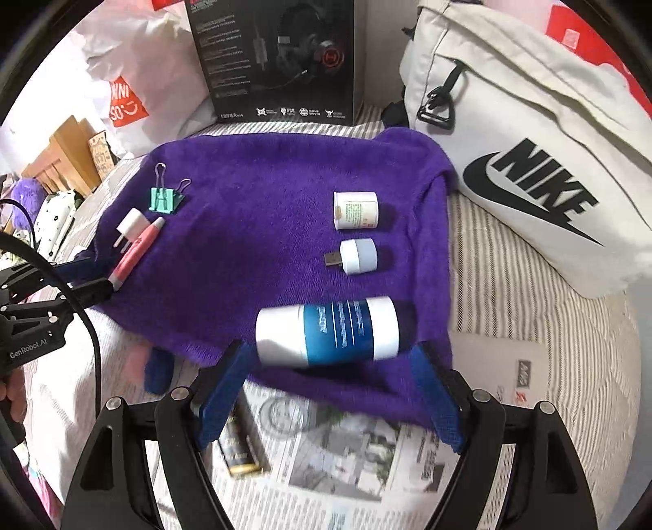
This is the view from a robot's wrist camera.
Question: How far into the scene is the small white bottle at pixel <355, 211>, counting from the camera in centimeters? Reply in plain English.
Answer: Maybe 17.6 cm.

Question: How far from the camera would you say the small black-and-gold box at pixel <240, 452> is in centimeters? Reply in plain English.
Answer: Close to 12.0 cm.

Question: Need to know the nearer one: the white USB light at pixel <359, 257> or the blue-and-white cylinder bottle at pixel <329, 330>. Reply in plain English.
Answer: The blue-and-white cylinder bottle, it seems.

Question: How much distance separates the camera from the spot at pixel <147, 399> in centimeters? Reply in plain English.
Answer: It's roughly 14.1 cm from the lens.

Question: the camera and the spot at pixel <532, 245> less than 10 cm apart? Write 1 for yes and 0 for no.
Answer: 0

Question: Is the spot at pixel <409, 134> further away from the camera than the white Nike bag at pixel <525, 163>? Write 1 for yes and 0 for no.
Answer: 1

Question: Range to the spot at pixel <253, 229> in centimeters? Reply in plain English.
Answer: Somewhere near 20.1 cm.

Question: need distance the small black-and-gold box at pixel <240, 452> to the white Nike bag at pixel <525, 163>
Measure in centimeters. Reply in plain English.
Answer: Estimated: 28.9 cm.

